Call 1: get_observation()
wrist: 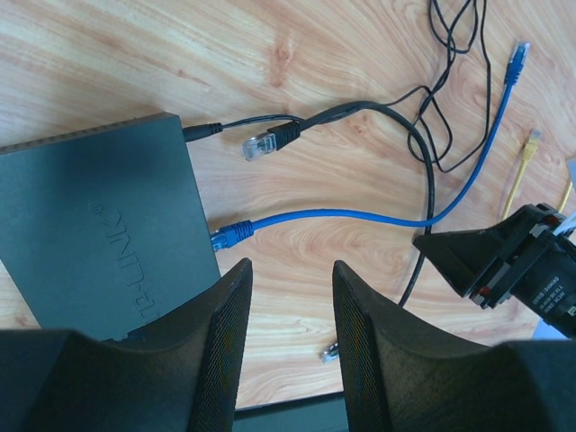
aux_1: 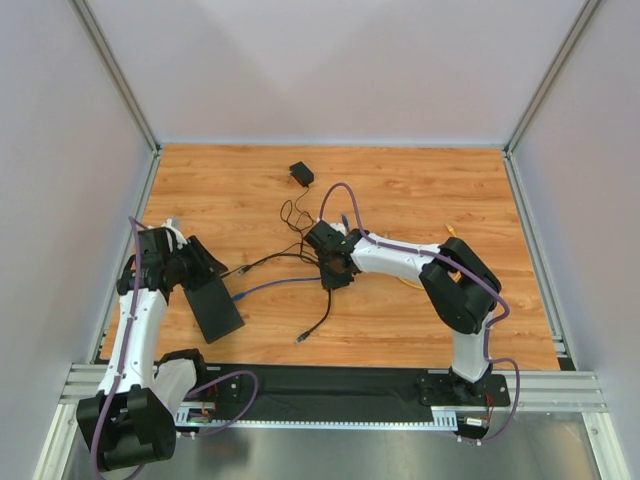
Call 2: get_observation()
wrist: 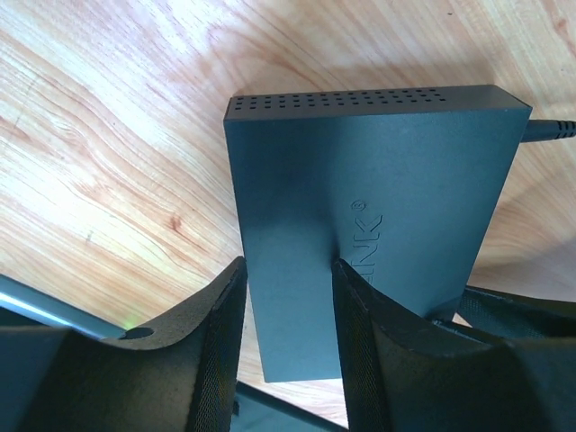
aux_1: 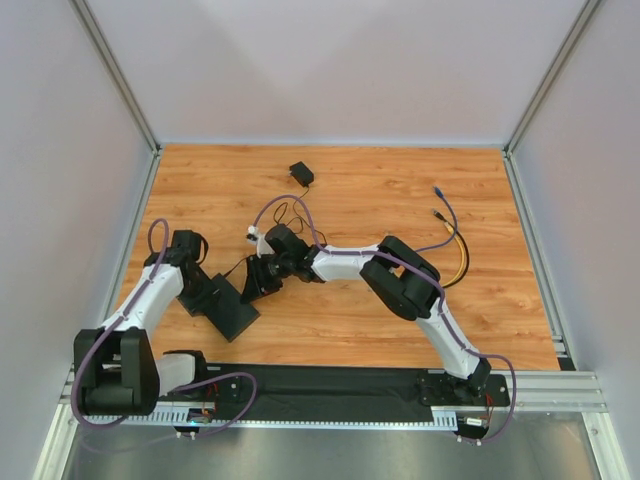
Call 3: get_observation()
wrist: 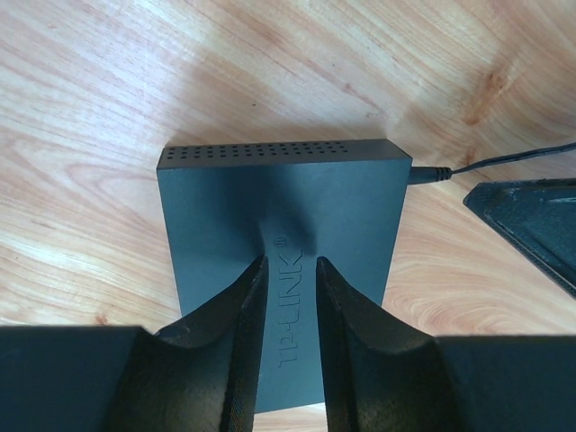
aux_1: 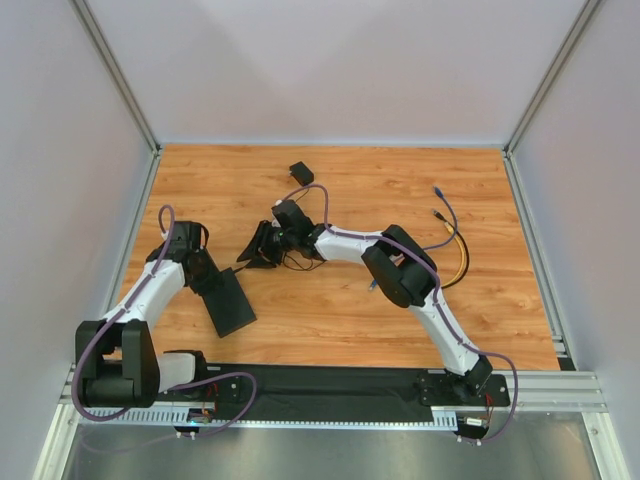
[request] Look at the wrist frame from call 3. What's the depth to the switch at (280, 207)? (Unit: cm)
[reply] 14.0
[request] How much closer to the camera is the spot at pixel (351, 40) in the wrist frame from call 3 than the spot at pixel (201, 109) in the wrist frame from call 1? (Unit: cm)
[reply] 7.9
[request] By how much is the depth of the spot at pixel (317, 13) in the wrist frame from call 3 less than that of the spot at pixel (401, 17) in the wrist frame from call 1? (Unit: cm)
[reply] 15.0
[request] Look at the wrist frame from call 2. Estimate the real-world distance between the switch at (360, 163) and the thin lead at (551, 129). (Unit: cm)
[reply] 7.0
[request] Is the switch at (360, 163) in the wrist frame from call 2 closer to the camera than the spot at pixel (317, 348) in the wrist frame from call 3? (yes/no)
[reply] yes
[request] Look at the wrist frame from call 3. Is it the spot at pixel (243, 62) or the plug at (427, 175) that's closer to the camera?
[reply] spot at pixel (243, 62)
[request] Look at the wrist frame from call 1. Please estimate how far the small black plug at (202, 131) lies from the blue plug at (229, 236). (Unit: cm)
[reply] 7.1
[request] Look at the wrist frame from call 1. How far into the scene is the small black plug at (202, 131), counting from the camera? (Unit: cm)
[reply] 20.4
